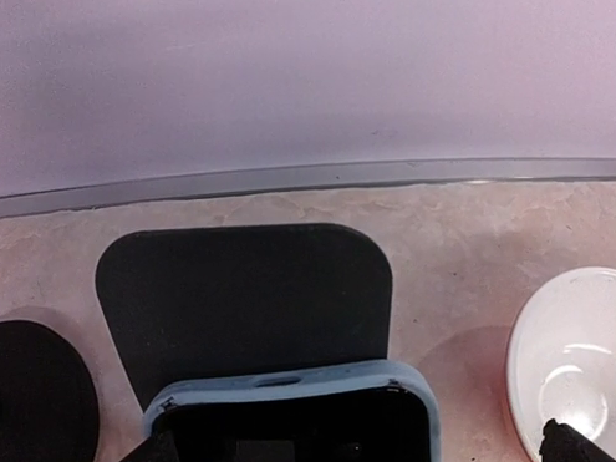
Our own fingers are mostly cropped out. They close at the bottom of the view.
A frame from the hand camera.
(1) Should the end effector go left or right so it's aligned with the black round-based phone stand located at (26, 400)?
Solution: left
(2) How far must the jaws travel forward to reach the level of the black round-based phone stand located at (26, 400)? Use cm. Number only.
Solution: 5.2
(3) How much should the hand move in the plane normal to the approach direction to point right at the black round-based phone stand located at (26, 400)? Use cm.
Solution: left 16.5, then down 5.8
